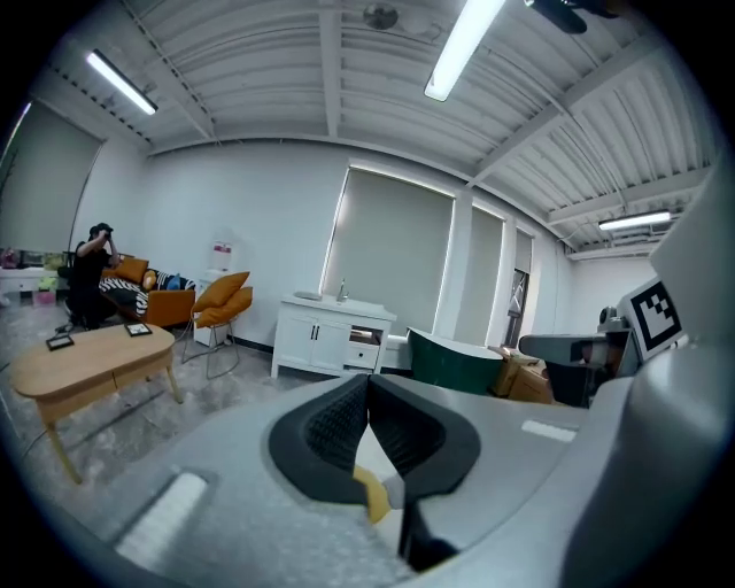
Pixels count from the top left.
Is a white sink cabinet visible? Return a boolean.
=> True
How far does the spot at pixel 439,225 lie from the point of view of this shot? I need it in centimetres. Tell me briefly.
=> It's roughly 211cm from the lens.
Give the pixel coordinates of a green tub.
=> 453,360
